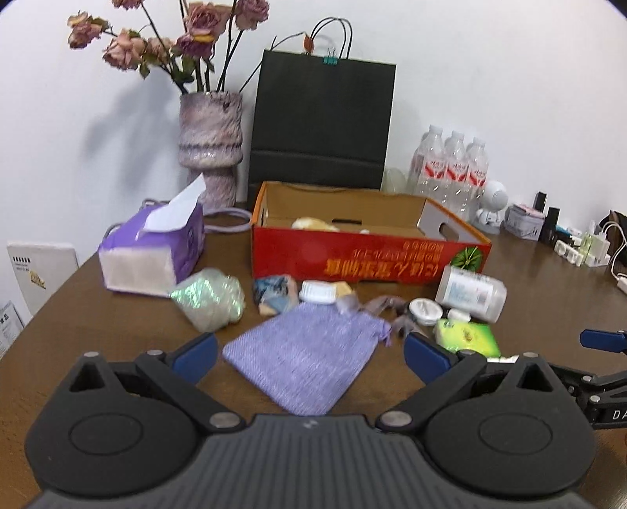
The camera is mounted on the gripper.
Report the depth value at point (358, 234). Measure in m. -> 0.33 m from the camera.
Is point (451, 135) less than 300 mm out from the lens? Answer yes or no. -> no
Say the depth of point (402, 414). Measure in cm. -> The depth is 6 cm.
